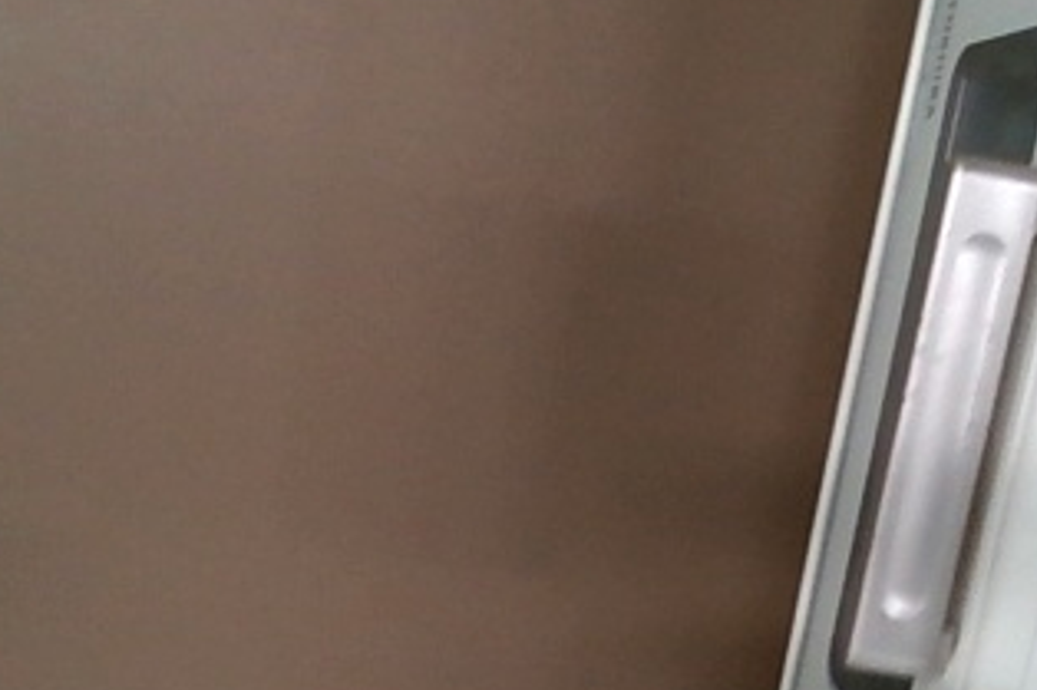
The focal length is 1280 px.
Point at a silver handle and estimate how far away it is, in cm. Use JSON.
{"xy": [999, 206], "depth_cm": 31.1}
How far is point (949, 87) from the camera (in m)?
0.425
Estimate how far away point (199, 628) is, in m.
0.519
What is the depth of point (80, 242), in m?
0.483
